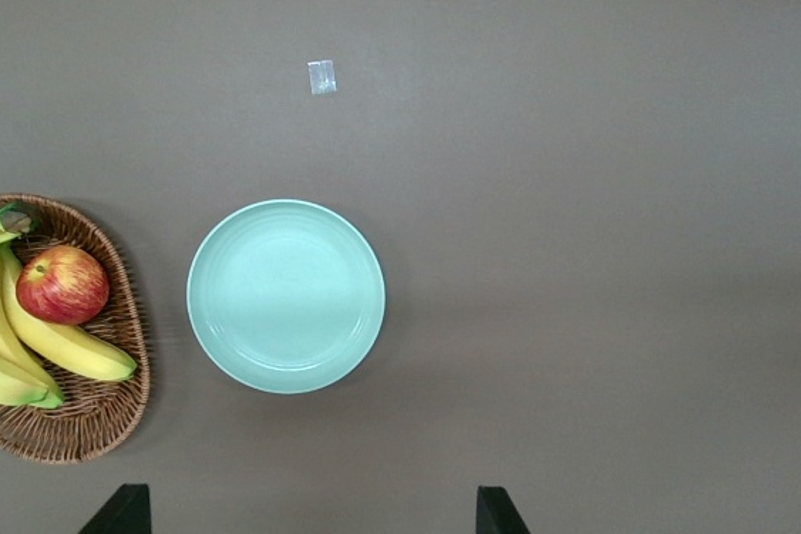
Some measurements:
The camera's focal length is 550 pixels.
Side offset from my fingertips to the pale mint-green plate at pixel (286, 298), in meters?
That's 0.056 meters to the left.

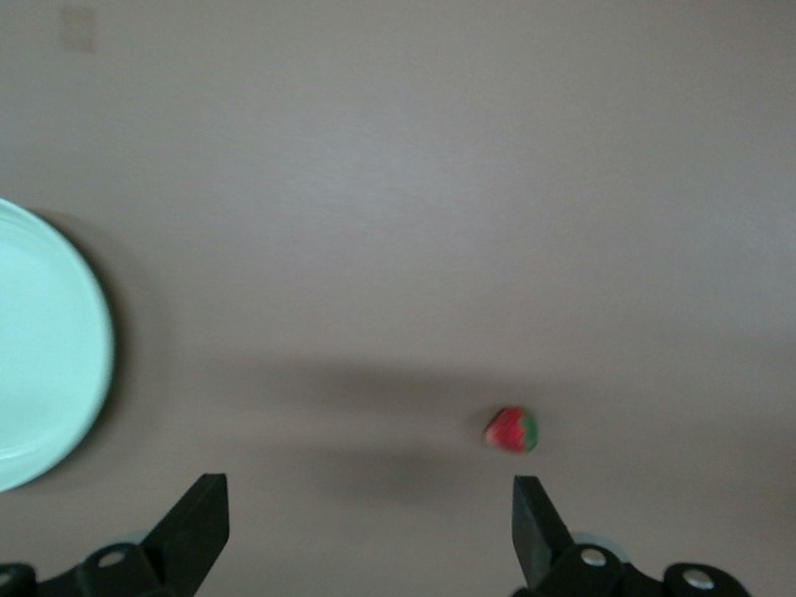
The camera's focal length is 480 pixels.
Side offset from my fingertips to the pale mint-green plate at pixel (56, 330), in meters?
That's 0.224 meters to the left.

